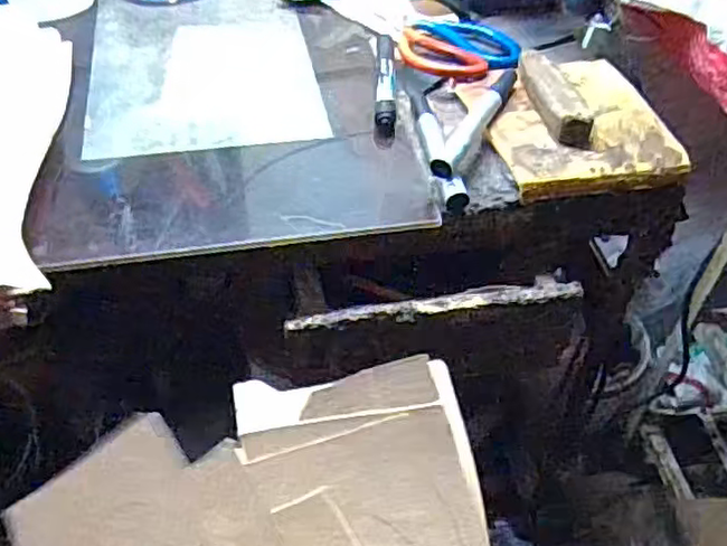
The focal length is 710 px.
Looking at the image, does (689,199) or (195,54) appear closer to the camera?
(195,54)

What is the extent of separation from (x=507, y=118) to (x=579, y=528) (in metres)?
0.645

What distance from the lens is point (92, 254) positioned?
453 mm

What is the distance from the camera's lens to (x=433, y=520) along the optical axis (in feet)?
1.063

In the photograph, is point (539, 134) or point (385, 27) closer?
point (539, 134)

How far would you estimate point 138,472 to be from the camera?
34.1 cm

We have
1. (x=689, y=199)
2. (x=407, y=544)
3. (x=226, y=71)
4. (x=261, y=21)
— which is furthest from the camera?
(x=689, y=199)

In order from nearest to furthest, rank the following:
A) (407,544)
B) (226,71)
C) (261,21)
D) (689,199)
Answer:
(407,544) → (226,71) → (261,21) → (689,199)

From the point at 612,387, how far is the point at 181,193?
73.5 cm

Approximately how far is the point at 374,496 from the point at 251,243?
0.198 metres

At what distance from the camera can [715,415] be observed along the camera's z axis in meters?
0.973

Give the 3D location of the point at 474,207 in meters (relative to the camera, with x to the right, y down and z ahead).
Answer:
(0.080, -0.047, 0.512)

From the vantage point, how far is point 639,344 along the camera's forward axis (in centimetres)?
100.2

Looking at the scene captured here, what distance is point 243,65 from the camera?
0.621 meters

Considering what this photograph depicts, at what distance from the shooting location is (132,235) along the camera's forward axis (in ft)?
1.521

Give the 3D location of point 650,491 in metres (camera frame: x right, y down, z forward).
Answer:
(0.394, 0.300, 0.975)

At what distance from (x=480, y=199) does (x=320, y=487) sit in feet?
0.846

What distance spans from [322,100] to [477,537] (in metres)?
0.385

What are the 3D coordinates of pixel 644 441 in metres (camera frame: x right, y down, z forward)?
(0.389, 0.233, 0.982)

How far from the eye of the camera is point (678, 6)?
0.676 meters

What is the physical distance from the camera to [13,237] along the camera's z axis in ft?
1.470

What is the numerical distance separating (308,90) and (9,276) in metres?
0.295
